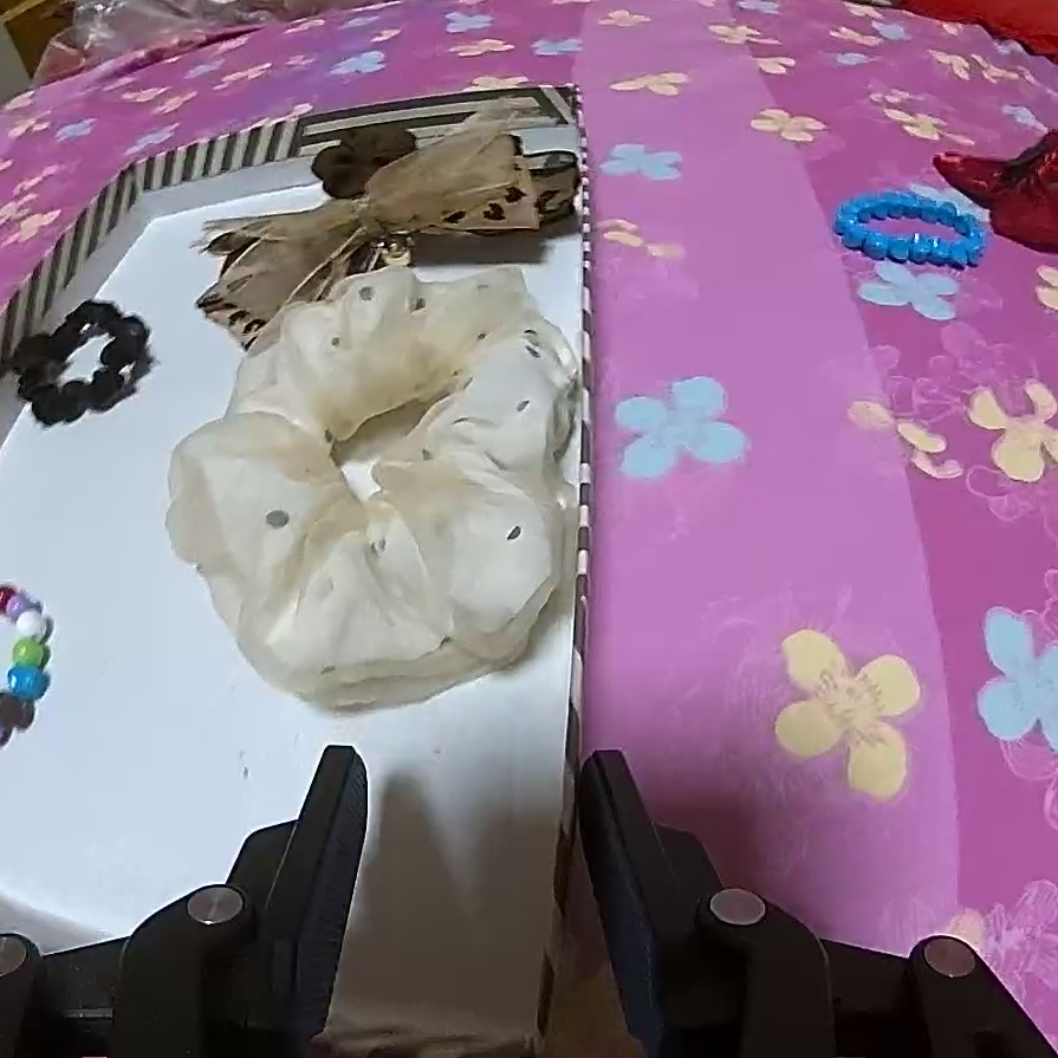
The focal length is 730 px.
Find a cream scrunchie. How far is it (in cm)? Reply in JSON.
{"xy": [387, 597], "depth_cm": 15.2}
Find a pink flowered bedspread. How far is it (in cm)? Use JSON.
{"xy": [1004, 612], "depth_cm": 14.6}
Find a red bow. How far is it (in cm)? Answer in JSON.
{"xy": [1030, 202], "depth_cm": 21.3}
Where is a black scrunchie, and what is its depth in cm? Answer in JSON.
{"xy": [38, 362], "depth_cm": 24.0}
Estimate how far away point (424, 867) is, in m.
0.142
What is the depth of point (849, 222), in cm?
22.2
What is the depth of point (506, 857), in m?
0.140
